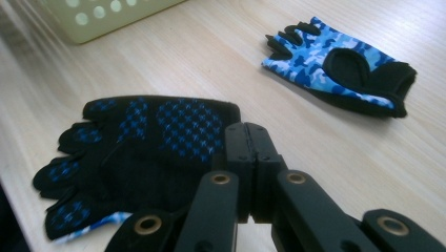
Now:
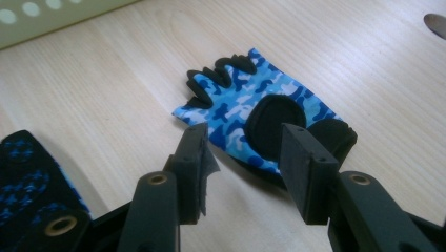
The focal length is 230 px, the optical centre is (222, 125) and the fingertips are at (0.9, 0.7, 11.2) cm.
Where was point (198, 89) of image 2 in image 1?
[278, 46]
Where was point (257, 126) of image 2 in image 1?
[332, 68]
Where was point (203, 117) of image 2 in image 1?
[287, 64]
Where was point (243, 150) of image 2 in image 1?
[326, 82]
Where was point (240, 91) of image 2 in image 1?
[310, 48]
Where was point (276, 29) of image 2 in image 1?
[326, 5]
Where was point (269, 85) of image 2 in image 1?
[333, 43]
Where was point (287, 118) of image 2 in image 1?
[351, 65]
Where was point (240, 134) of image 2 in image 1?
[322, 72]
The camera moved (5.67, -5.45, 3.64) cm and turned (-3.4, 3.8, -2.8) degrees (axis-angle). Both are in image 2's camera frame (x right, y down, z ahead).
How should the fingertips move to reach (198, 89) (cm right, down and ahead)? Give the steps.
Same point in image 1: (278, 46)
Lens distortion: small
Without the rotation = (278, 46) rotated by (3.4, -3.8, 2.8) degrees = (267, 34)
Parallax in x = 267 - 198 = 69 px
Pixels from centre = 267 - 222 = 45 px
Depth = (focal length × move right - pixels from centre × move ahead) / parallax = (230 × 5.67 - 45 × 3.64) / 69 = (1304.1 - 163.8) / 69 = 1140.3 / 69 = 16.5 cm
Right of the camera = (x - centre x) × depth / focal length = (198 - 222) × 16.5 / 230 = -1.7 cm
Down from the camera = (y - centre y) × depth / focal length = (89 - 125) × 16.5 / 230 = -2.6 cm
Offset = (right, down, depth) - fingertips = (-1.7, -2.6, 16.5) - (0.9, 0.7, 11.2) = (-2.6, -3.3, 5.3) cm
Would the fingertips close on that exact spot? no
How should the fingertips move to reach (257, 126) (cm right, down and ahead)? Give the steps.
Same point in image 1: (332, 68)
Lens distortion: small
Without the rotation = (332, 68) rotated by (3.4, -3.8, 2.8) degrees = (318, 60)
Parallax in y = 60 - 126 = -66 px
Pixels from centre = 60 - 125 = -65 px
Depth = (focal length × move down - pixels from centre × move ahead) / parallax = (230 × (-5.45) - (-65) × 3.64) / (-66) = (-1253.5 - (-236.6)) / (-66) = -1016.9 / (-66) = 15.4 cm
Right of the camera = (x - centre x) × depth / focal length = (257 - 222) × 15.4 / 230 = 2.3 cm
Down from the camera = (y - centre y) × depth / focal length = (126 - 125) × 15.4 / 230 = 0.1 cm
Offset = (right, down, depth) - fingertips = (2.3, 0.1, 15.4) - (0.9, 0.7, 11.2) = (1.4, -0.6, 4.2) cm
Would the fingertips close on that exact spot? no
